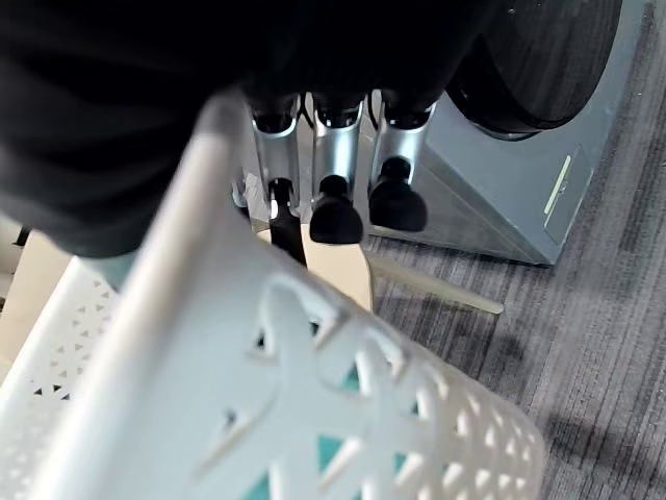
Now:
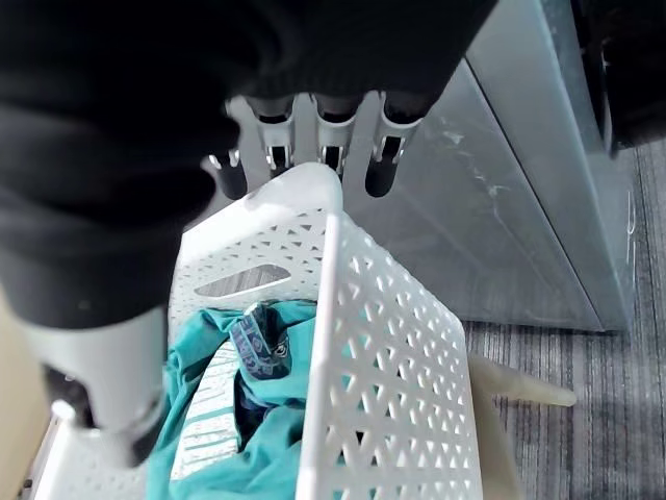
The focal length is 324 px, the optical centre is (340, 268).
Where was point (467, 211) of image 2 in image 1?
moved
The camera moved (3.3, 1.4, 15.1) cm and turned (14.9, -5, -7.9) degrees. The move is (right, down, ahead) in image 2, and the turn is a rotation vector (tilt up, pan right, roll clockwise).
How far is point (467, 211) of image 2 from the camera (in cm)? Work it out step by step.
In image 1: it moved, so can't triangulate
Depth by eye ≈ 6.0 cm
